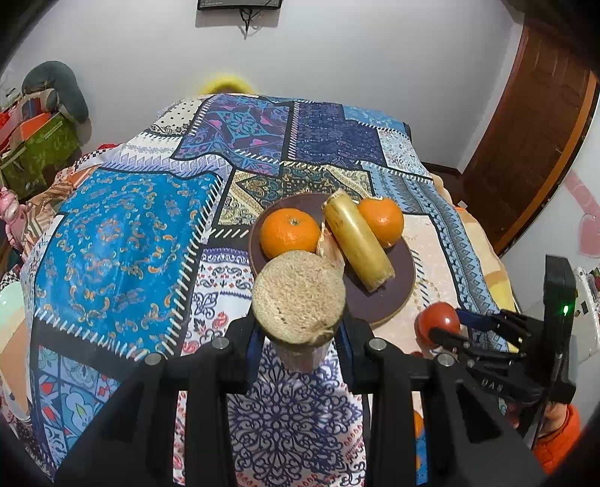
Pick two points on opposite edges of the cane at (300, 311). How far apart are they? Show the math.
Real size ~ 3.8 cm
Endpoints: (252, 311), (343, 312)
Apparent size = sqrt((343 - 252)**2 + (312 - 311)**2) = 91 px
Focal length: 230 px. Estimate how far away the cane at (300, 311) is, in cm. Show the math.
Depth = focal length * real size / apparent size = 230 * 3.8 / 91 = 9.6 cm
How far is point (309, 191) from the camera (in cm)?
34.8
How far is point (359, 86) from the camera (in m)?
1.114
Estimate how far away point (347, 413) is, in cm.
15.4
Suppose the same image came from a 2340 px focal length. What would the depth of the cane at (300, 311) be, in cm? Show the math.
Depth = focal length * real size / apparent size = 2340 * 3.8 / 91 = 97.7 cm
